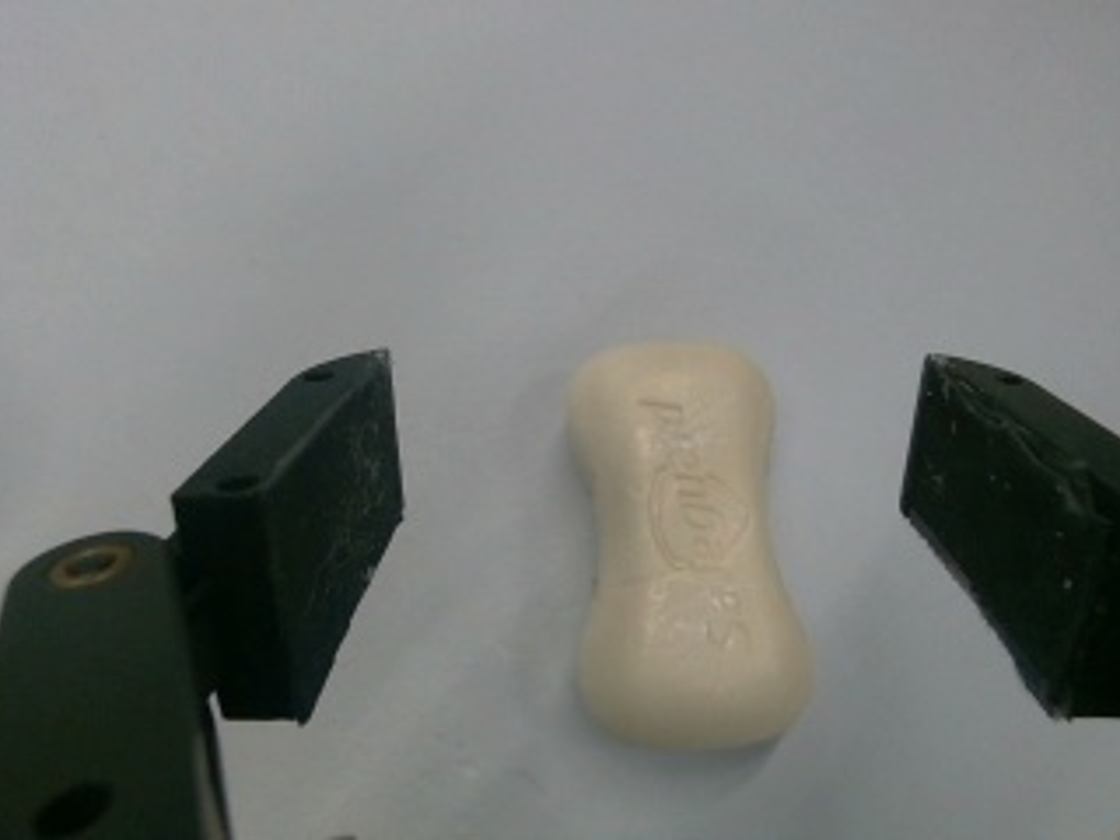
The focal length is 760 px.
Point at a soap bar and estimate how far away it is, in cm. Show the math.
Location: (691, 540)
Opposite edges: (681, 346), (698, 748)
Apparent span = sqrt((698 - 681)^2 + (748 - 346)^2) = 402 px
Real span: about 8.9 cm
Depth = focal length * real span / apparent span = 760 * 8.9 / 402 = 16.8 cm
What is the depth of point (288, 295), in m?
0.210
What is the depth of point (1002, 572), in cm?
8.7
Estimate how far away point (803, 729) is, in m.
0.182
